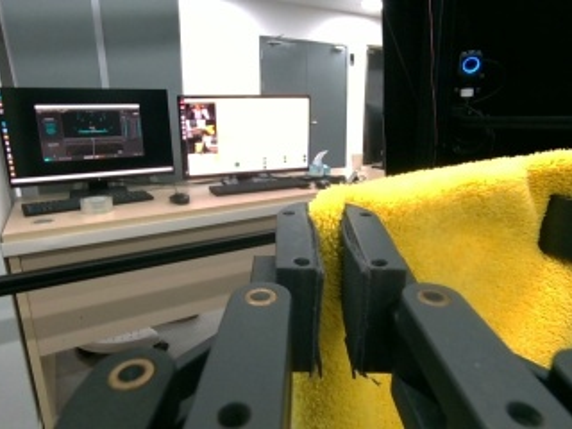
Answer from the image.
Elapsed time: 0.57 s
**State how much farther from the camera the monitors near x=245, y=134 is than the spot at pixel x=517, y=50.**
About 19.6 inches.

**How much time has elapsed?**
The elapsed time is 0.57 s.

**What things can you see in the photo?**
I can see a gripper, a yellow cloth, a desk, two monitors, keyboards, a roll of tape and grey doors.

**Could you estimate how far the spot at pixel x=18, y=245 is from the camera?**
About 43.5 inches.

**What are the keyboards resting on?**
The keyboards are on the desk, in front of the screens.

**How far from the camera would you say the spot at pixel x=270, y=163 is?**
About 72.5 inches.

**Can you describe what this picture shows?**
A dark robot gripper is at a yellow fabric in a room with a desk holding computer screens in the background.

